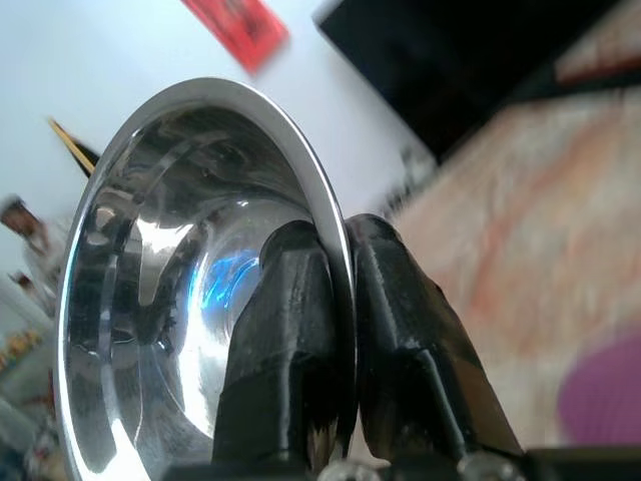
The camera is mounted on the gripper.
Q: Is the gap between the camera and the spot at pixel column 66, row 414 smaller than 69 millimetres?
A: no
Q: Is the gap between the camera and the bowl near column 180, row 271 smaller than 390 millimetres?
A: yes
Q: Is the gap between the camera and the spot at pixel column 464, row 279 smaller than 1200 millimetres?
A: yes
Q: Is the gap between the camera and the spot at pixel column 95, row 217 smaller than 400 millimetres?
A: yes
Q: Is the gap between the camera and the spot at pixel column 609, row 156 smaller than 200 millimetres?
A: no
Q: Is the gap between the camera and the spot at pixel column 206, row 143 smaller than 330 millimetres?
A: yes
